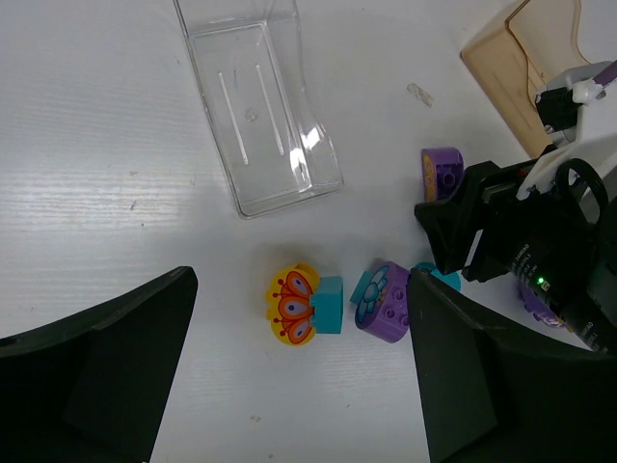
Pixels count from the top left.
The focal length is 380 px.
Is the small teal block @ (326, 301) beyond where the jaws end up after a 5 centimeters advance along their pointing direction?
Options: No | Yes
Yes
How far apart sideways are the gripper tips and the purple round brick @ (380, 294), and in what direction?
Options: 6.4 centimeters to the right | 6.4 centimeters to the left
6.4 centimeters to the right
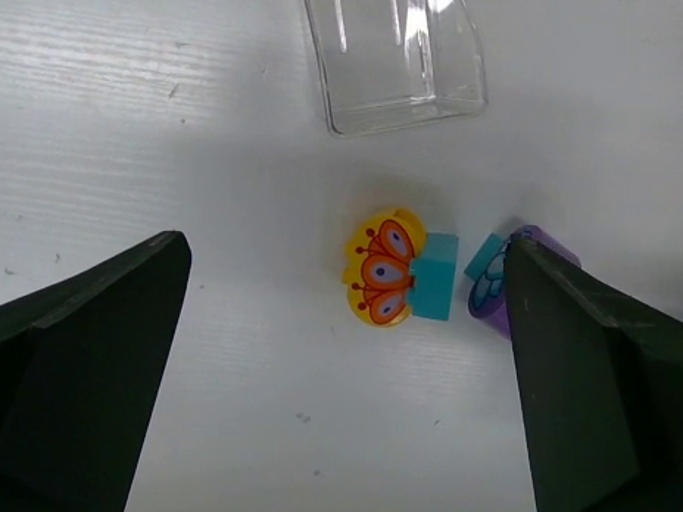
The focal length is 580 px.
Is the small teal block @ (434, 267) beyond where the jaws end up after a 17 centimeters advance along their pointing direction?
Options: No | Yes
No
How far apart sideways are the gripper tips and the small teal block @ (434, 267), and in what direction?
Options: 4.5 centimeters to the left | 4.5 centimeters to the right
4.5 centimeters to the right
